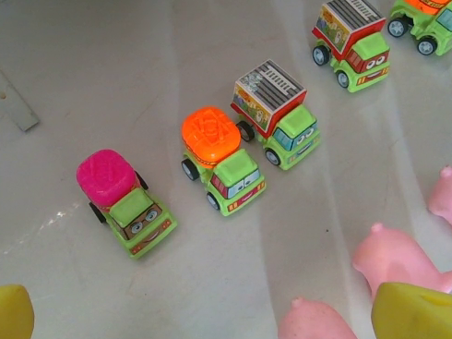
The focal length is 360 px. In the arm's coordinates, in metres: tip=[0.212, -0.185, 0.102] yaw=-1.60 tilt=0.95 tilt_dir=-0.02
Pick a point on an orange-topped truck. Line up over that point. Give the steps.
Orange-topped truck: pixel (429, 10)
Going straight down, the gripper lands at: (204, 331)
Offset right in the picture: about 0.146 m
Offset up in the picture: about 0.179 m
Picture right, in the arm's axes = (cos(yaw), sin(yaw)) = (cos(-1.60), sin(-1.60)) = (-0.029, -1.000)
Picture up, in the arm's axes = (-sin(yaw), cos(yaw)) = (1.000, -0.029)
Move = offset right * picture right + offset up * picture up = 0.146 * (-0.029, -1.000) + 0.179 * (1.000, -0.029) = (0.175, -0.151) m
Goal = tip + move = (0.212, -0.185) + (0.175, -0.151) = (0.387, -0.336) m
Distance to move = sqrt(0.175^2 + (-0.151)^2) = 0.231 m
Lined up already (within 0.02 m)? 0.231 >= 0.02, so no
